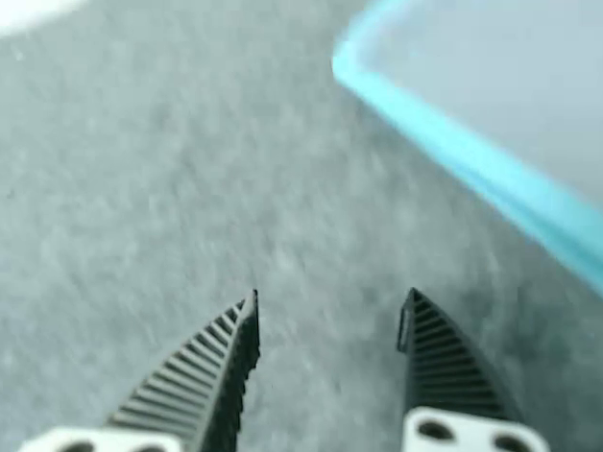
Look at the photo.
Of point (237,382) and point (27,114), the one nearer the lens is point (237,382).
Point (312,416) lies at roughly 16 cm from the camera.
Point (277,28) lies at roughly 26 cm from the camera.
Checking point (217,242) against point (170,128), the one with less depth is point (217,242).
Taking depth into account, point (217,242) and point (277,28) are 14 cm apart.
